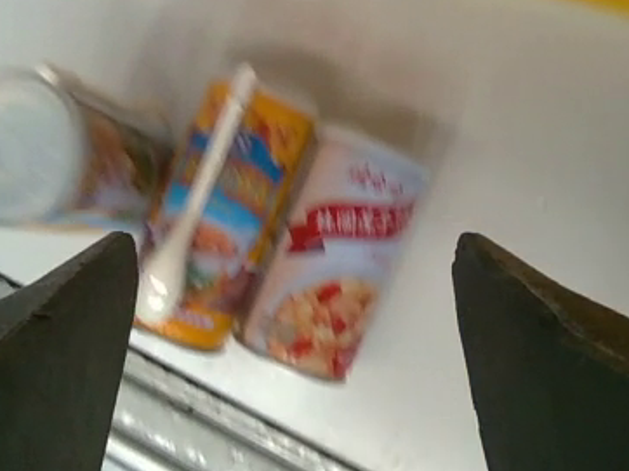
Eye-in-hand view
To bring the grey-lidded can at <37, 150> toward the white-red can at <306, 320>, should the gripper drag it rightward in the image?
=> yes
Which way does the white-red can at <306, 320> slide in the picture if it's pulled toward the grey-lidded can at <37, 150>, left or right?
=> left
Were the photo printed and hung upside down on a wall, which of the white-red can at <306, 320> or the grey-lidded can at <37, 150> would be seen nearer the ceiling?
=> the white-red can
